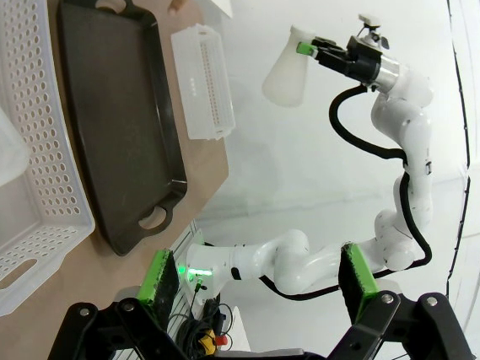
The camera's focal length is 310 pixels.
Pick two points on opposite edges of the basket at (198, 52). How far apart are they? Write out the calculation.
True size ≈ 27.5 cm
Opposite edges: (194, 26), (212, 138)
Apparent size = √((212 - 194)² + (138 - 26)²) = 113 px
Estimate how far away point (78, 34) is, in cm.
37.2
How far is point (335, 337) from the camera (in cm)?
191.9
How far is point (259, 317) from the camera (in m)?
1.98
